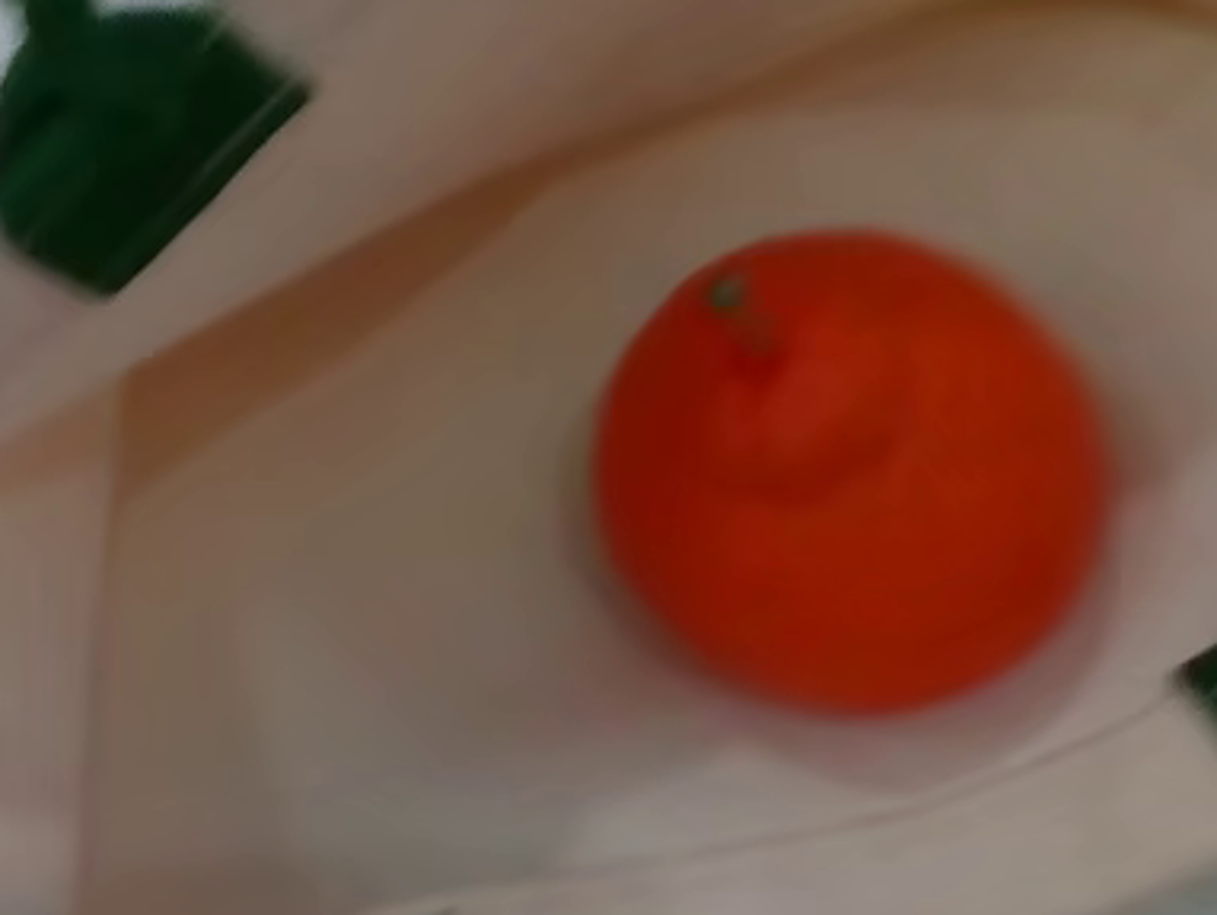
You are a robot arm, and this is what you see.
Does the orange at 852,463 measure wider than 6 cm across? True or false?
true
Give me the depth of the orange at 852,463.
Its depth is about 30.2 cm.
